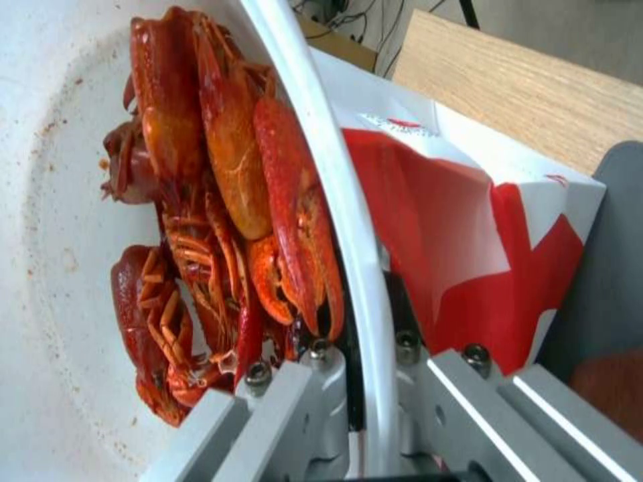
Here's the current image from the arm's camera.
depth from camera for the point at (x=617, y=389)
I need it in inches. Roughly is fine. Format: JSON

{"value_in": 9}

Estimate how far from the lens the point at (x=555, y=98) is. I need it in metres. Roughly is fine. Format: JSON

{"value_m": 0.31}

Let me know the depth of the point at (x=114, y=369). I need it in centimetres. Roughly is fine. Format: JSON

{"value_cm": 19}

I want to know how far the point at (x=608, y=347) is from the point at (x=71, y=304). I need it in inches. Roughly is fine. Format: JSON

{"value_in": 15}

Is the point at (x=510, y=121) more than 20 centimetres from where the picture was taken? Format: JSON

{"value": true}

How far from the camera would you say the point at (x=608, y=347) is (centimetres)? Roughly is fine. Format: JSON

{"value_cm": 25}

